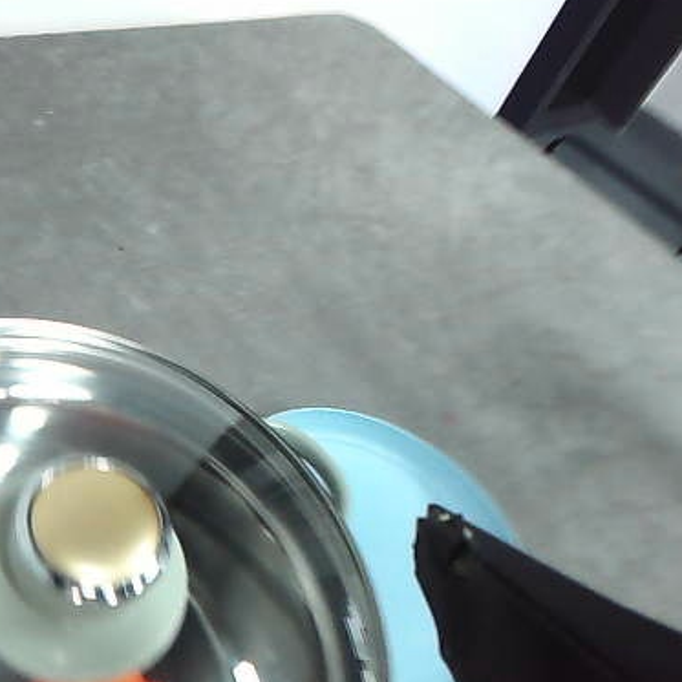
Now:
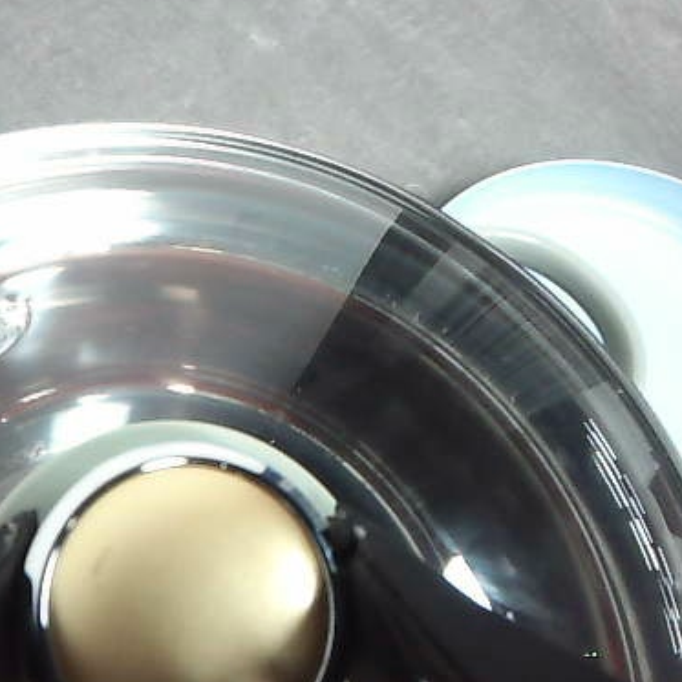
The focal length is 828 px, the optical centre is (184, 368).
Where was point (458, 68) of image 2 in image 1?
[269, 343]
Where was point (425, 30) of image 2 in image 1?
[249, 315]
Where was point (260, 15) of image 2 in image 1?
[139, 288]
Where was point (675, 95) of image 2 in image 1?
[410, 382]
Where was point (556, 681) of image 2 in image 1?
on the gripper
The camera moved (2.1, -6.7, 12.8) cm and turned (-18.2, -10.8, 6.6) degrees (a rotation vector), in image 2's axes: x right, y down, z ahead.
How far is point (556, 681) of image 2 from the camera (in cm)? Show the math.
Match in image 1: it moves with the camera, so can't triangulate
Estimated depth ≈ 8.0 cm
